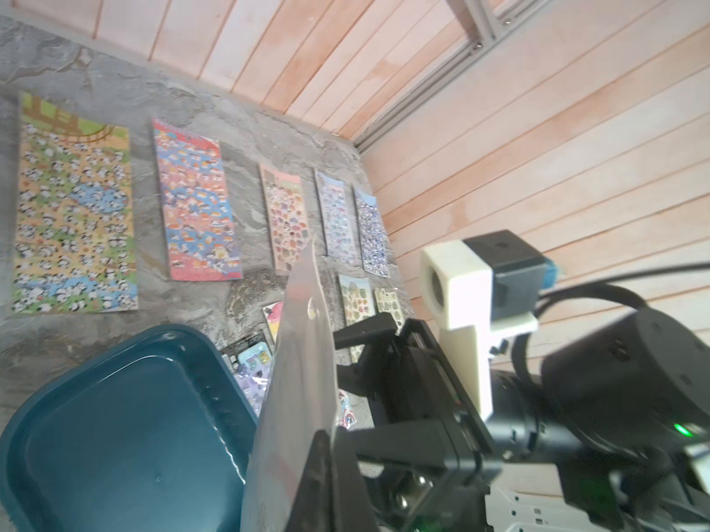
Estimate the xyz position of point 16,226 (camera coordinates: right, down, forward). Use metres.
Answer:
(-0.315, -0.035, 0.253)

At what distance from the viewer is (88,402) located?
252 millimetres

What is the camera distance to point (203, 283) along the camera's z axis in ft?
1.224

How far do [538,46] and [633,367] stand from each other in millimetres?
712

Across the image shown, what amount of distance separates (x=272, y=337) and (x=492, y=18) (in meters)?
0.688

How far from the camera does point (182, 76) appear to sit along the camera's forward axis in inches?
18.01

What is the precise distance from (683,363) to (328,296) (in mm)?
439

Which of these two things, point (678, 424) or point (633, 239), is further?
point (633, 239)

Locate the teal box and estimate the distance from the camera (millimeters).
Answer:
(119, 437), 261 millimeters

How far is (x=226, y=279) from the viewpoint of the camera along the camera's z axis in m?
0.396

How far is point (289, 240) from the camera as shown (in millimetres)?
513

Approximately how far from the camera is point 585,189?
63.5cm

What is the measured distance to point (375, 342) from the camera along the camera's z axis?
204mm

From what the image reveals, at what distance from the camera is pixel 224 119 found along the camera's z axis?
0.493 meters

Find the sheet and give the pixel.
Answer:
(299, 368)

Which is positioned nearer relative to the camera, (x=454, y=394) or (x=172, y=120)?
(x=454, y=394)

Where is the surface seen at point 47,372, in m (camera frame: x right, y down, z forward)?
(-0.272, 0.088, 0.240)

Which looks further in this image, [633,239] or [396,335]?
[633,239]

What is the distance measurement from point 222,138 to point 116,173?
0.606 feet
